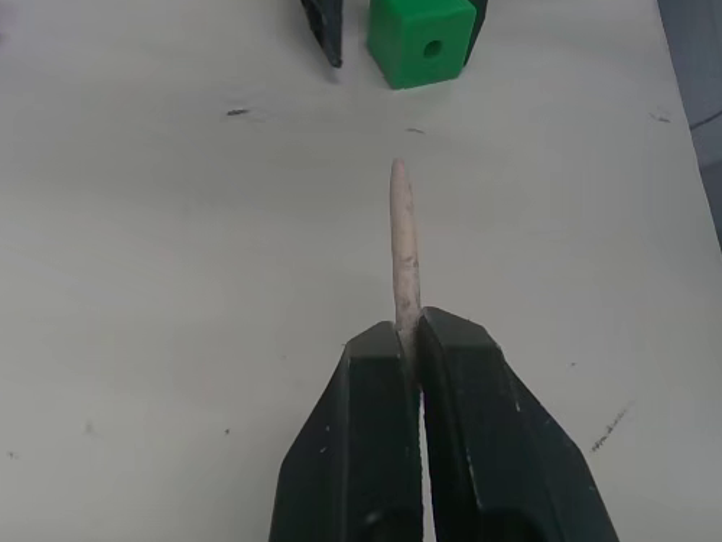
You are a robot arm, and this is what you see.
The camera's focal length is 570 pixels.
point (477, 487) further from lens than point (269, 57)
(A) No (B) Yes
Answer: A
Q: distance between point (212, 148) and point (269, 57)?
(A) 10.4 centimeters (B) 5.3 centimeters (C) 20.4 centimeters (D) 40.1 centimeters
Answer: B
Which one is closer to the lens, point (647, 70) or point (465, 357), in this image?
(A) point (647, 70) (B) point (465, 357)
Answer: B
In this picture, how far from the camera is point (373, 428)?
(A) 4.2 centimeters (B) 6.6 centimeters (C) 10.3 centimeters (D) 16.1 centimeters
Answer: B
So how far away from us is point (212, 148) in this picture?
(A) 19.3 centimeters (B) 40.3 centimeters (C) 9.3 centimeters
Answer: A
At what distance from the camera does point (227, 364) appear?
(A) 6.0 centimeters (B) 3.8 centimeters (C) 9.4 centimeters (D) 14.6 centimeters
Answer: D
